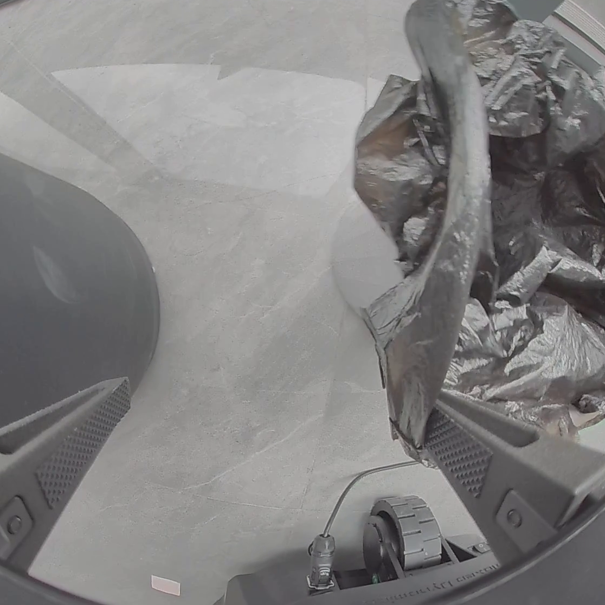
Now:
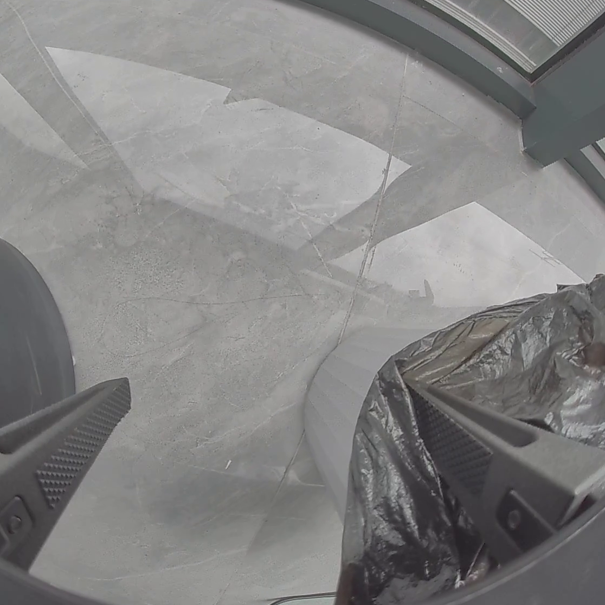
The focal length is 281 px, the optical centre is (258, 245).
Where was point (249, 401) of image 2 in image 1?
[297, 268]
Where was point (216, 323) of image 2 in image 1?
[258, 211]
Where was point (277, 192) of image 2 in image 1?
[281, 107]
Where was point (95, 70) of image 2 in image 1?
[113, 57]
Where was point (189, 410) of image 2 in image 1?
[251, 285]
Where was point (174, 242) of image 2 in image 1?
[213, 160]
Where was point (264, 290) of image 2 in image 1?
[289, 179]
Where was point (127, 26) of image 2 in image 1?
[127, 18]
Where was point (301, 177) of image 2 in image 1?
[298, 92]
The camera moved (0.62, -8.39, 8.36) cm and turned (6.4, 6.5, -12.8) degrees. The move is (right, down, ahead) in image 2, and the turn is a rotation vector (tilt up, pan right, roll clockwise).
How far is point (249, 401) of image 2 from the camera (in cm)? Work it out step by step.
In image 1: (297, 268)
Lens distortion: too large to triangulate
Depth ~ 26.0 cm
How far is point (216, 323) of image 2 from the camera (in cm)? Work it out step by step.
In image 1: (258, 211)
Lens distortion: small
Corrected for the turn = (258, 211) rotated by (-6.4, -6.5, 12.8) degrees = (230, 240)
Disparity in y = 240 - 323 = -83 px
Pixels from centre = 240 - 245 = -5 px
Depth = (focal length * move down - pixels from centre * move ahead) / disparity = (281 * (-8.39) - (-5) * 8.36) / (-83) = (-2357.59 - (-41.8)) / (-83) = -2315.79 / (-83) = 27.9 cm
